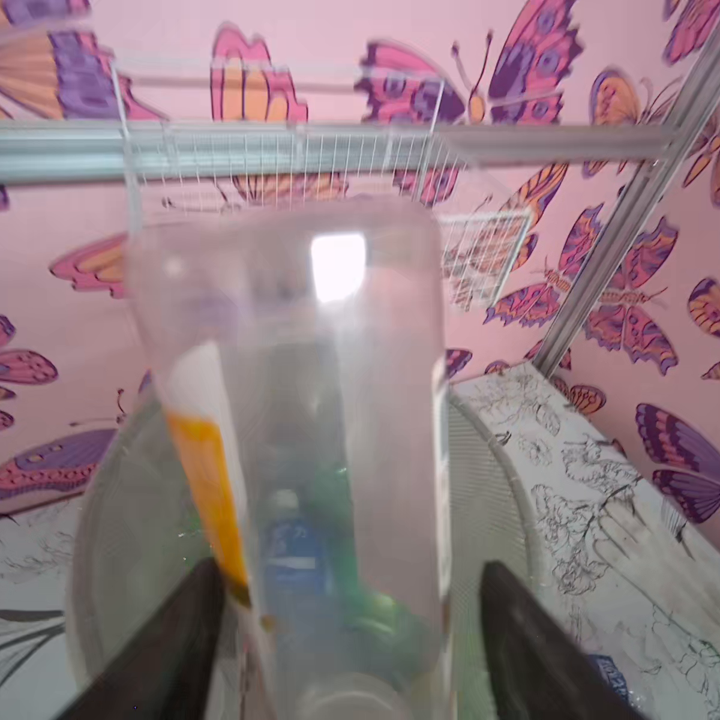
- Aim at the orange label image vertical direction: up
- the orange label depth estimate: 7.4 cm
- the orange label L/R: left
